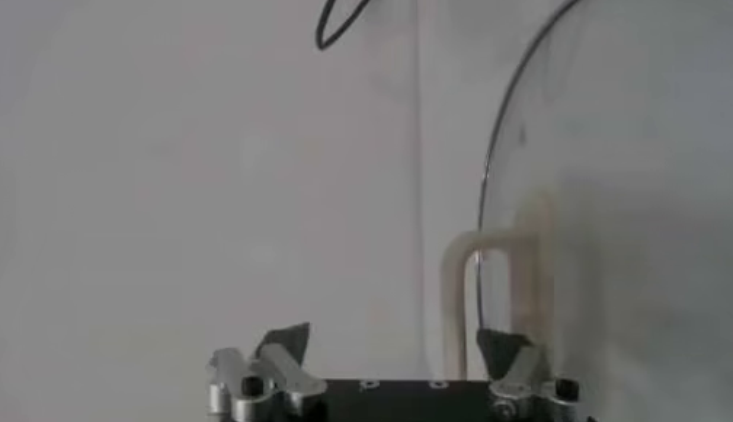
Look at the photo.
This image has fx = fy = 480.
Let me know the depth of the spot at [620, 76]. 7.1 inches
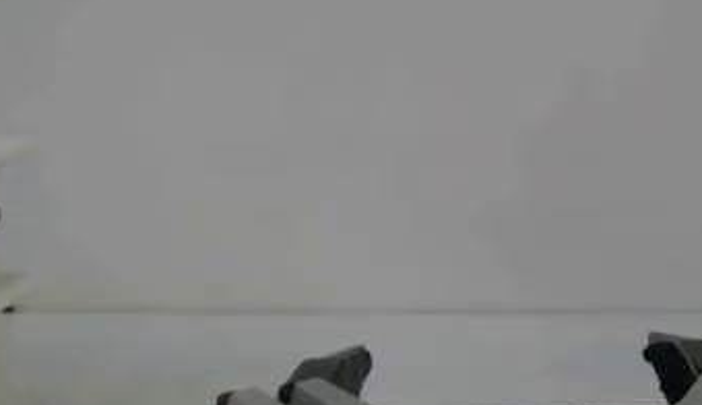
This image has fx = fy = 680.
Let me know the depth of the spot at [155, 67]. 23.8 inches
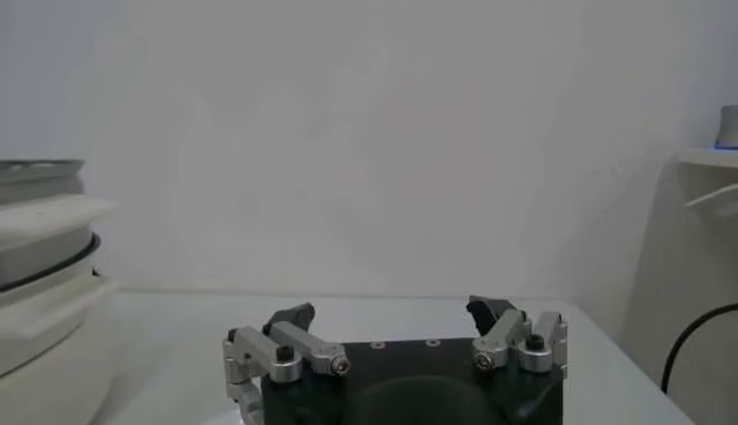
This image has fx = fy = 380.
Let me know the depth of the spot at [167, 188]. 22.6 inches
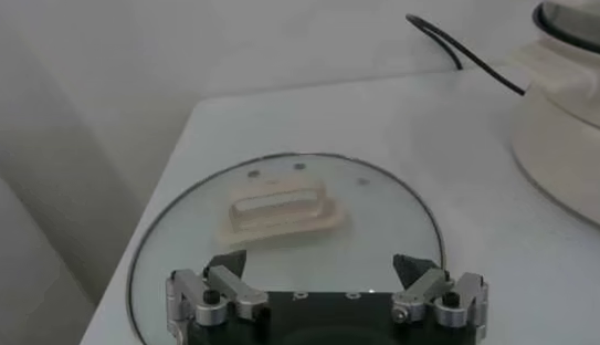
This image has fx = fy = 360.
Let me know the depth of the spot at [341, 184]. 15.6 inches
